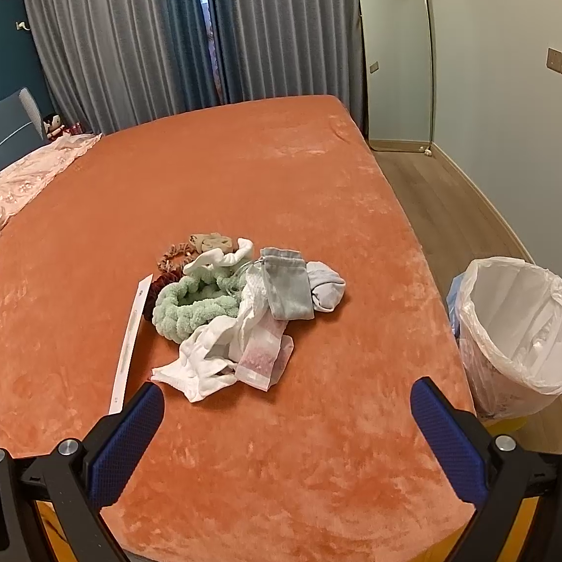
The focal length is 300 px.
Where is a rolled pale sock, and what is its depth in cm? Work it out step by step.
Location: (325, 288)
Endpoints: (323, 263), (332, 311)
Apparent size = √((332 − 323)² + (311 − 263)²) = 49 px
Actual size ≈ 6.8 cm
Depth = focal length × actual size ÷ apparent size = 300 × 6.8 ÷ 49 = 41.6 cm
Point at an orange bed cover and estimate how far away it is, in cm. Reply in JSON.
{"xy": [264, 180], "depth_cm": 69.9}
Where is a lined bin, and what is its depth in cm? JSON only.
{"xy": [523, 332], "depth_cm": 44.3}
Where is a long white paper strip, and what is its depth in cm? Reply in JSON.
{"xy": [128, 337], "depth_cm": 39.3}
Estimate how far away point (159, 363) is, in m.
0.388
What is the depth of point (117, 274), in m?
0.534
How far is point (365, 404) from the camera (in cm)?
32.1
